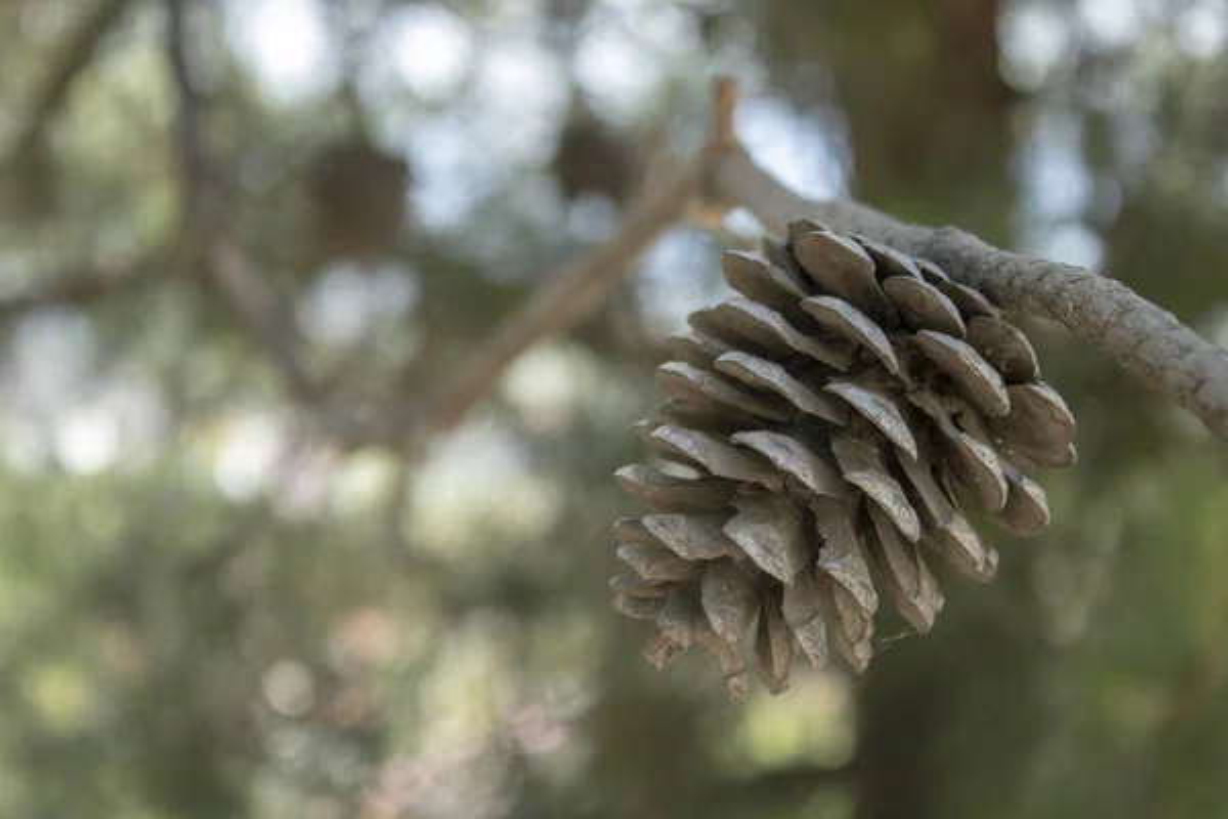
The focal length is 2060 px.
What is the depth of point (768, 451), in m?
0.33
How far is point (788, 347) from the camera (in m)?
0.34
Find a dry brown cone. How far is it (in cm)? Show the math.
Location: (829, 455)
Edges: (645, 652), (981, 295)
Apparent size = √((981 - 645)² + (652 - 295)²) = 490 px
Physical size ≈ 8.0 cm
Distance from the camera = focal length × physical size / apparent size = 2060 × 8.0 / 490 = 33.6 cm
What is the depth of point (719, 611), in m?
0.33
